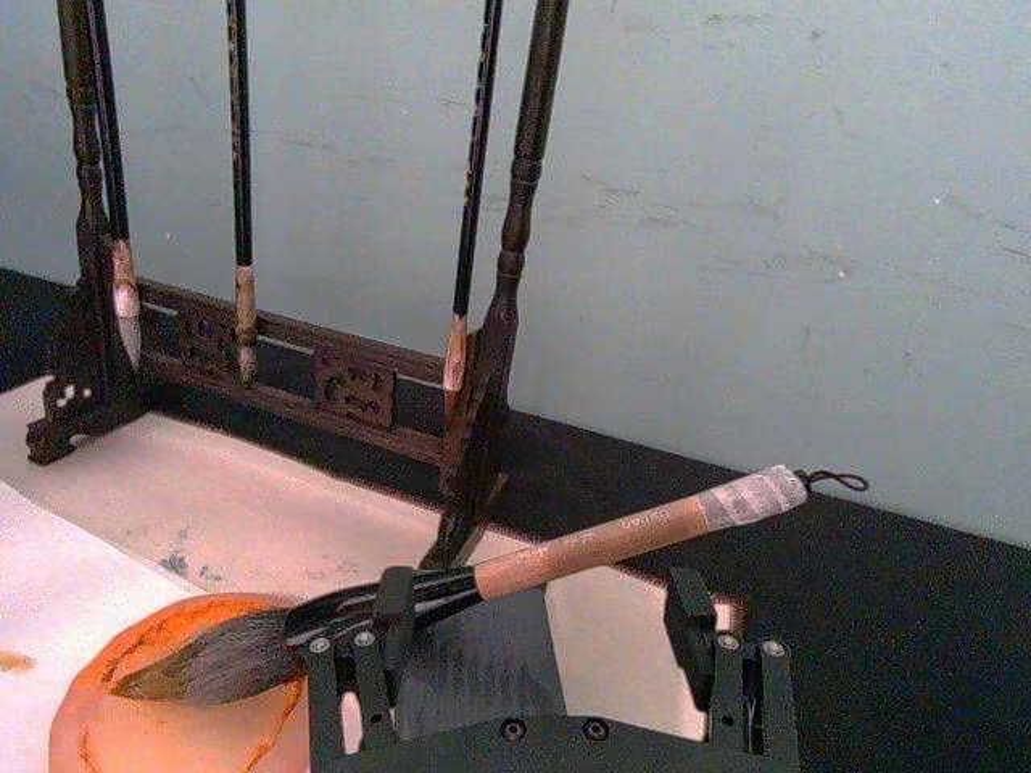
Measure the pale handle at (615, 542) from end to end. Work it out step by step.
Real size ≈ 11.4 cm
Edges: (477, 588), (802, 481)
Size in the image = √((802 − 477)² + (588 − 481)²) = 342 px
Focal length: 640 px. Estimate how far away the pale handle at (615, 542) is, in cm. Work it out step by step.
Distance from the camera = focal length × real size / size in the image = 640 × 11.4 / 342 = 21.3 cm
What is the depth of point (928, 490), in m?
0.434
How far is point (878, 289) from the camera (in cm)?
39.7
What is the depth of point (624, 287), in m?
0.452
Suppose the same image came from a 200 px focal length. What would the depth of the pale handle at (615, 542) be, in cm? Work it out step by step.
Distance from the camera = focal length × real size / size in the image = 200 × 11.4 / 342 = 6.7 cm
